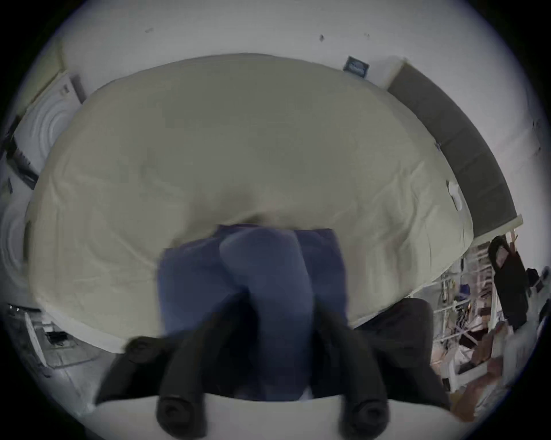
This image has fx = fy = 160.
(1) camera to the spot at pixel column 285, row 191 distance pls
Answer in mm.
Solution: Its depth is about 267 millimeters.
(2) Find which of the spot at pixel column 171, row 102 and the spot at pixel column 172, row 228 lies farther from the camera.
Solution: The spot at pixel column 171, row 102 is deeper.
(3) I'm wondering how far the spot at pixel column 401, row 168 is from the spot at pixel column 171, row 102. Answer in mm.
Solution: Roughly 684 millimeters.
